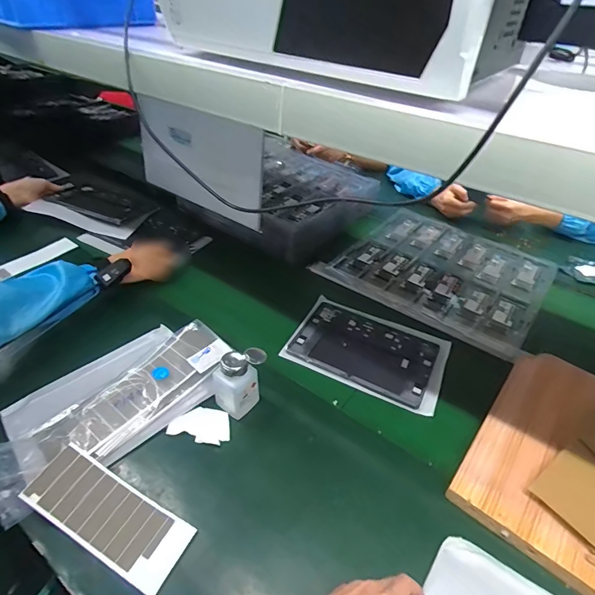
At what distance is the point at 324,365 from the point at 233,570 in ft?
1.142

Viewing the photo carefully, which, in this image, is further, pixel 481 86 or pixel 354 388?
pixel 354 388

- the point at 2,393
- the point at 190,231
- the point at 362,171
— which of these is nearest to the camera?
the point at 2,393

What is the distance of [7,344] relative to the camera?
673 millimetres

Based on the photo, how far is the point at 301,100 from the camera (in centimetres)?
42.0

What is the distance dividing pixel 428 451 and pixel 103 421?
0.488m

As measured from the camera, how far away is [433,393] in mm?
678

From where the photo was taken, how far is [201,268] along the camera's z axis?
0.931 meters

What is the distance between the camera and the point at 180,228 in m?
1.083

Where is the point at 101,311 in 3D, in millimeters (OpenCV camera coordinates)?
(-377, 27, 757)

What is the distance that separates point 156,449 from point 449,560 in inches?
16.57

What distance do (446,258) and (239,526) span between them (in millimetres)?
785

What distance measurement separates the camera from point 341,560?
47.6cm

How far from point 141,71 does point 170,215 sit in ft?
2.076

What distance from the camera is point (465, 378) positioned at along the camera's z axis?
69.9cm

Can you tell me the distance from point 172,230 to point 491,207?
35.44 inches

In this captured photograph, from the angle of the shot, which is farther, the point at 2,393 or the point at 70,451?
the point at 2,393

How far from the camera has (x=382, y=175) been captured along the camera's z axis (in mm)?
1473

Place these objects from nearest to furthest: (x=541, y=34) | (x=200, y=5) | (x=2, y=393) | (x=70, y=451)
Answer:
(x=541, y=34), (x=70, y=451), (x=200, y=5), (x=2, y=393)

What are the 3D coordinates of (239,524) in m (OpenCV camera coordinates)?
(-0.075, 0.291, 0.504)

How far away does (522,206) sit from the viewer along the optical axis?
1.075m

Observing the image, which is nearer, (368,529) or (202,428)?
(368,529)

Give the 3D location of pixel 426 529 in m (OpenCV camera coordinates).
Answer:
(0.165, 0.295, 0.501)
